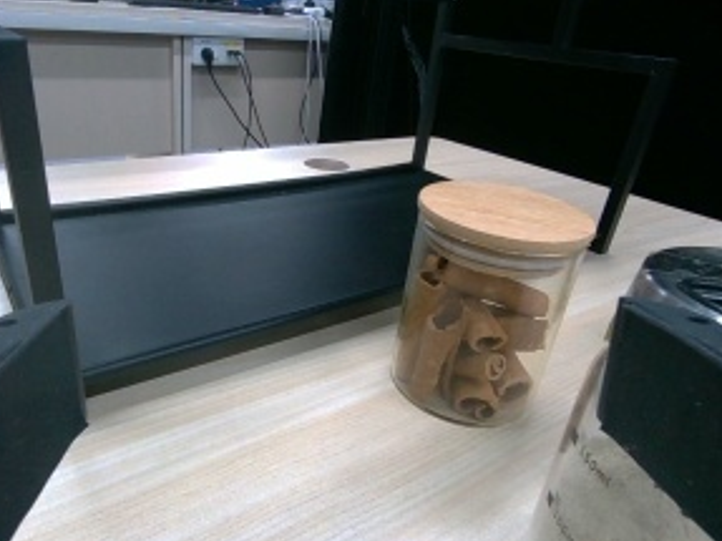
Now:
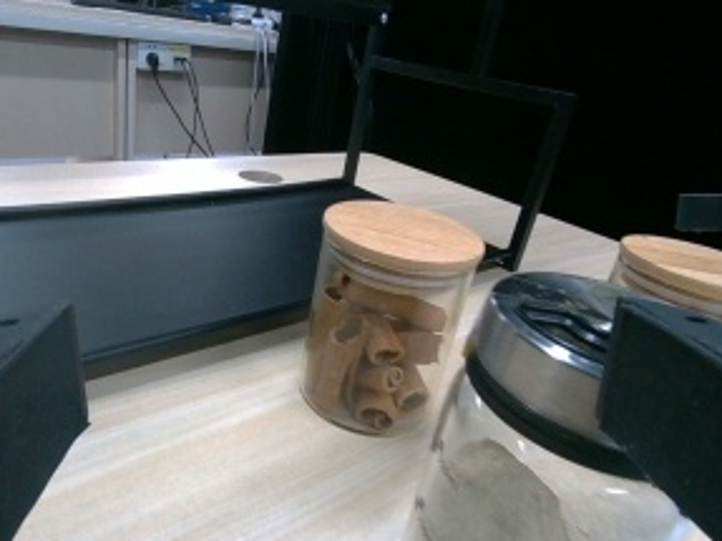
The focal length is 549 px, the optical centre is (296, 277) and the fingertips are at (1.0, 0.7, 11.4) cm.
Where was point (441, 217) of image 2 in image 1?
[542, 196]
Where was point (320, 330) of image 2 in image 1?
[416, 317]
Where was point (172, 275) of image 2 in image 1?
[248, 265]
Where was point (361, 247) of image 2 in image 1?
[461, 227]
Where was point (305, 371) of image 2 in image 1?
[397, 359]
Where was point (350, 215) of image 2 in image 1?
[445, 195]
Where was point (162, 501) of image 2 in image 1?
[265, 492]
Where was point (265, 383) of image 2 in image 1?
[355, 373]
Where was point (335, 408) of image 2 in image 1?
[432, 398]
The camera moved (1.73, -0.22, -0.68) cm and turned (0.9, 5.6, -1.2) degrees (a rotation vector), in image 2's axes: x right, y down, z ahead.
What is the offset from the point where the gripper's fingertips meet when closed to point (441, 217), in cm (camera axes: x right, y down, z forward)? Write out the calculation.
In image 1: (542, 196)
Lens distortion: small
Without the rotation = (542, 196) rotated by (-0.9, -5.6, 1.2) degrees = (481, 212)
Parallax in x = 481 − 441 = 40 px
Pixels from centre = 481 − 296 = 185 px
Depth = (focal length × move right − pixels from centre × move ahead) ÷ parallax = (549 × 1.73 − 185 × (-0.68)) ÷ 40 = (949.77 − (-125.8)) ÷ 40 = 1075.57 ÷ 40 = 26.9 cm
Right of the camera = (x − centre x) × depth ÷ focal length = (441 − 296) × 26.9 ÷ 549 = 7.1 cm
Down from the camera = (y − centre y) × depth ÷ focal length = (217 − 277) × 26.9 ÷ 549 = -2.9 cm
From the fingertips = (right, down, depth) − fingertips = (7.1, -2.9, 26.9) − (1.0, 0.7, 11.4) = (6.1, -3.6, 15.5) cm
Would closing now pinch that exact spot? no
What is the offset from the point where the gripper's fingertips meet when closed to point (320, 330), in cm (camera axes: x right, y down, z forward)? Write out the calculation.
In image 1: (416, 317)
Lens distortion: small
Without the rotation = (416, 317) rotated by (-0.9, -5.6, 1.2) degrees = (360, 327)
Parallax in x = 360 − 320 = 40 px
Pixels from centre = 360 − 296 = 64 px
Depth = (focal length × move right − pixels from centre × move ahead) ÷ parallax = (549 × 1.73 − 64 × (-0.68)) ÷ 40 = (949.77 − (-43.52)) ÷ 40 = 993.29 ÷ 40 = 24.8 cm
Right of the camera = (x − centre x) × depth ÷ focal length = (320 − 296) × 24.8 ÷ 549 = 1.1 cm
Down from the camera = (y − centre y) × depth ÷ focal length = (330 − 277) × 24.8 ÷ 549 = 2.4 cm
From the fingertips = (right, down, depth) − fingertips = (1.1, 2.4, 24.8) − (1.0, 0.7, 11.4) = (0.1, 1.7, 13.4) cm
Would closing now pinch that exact spot? no
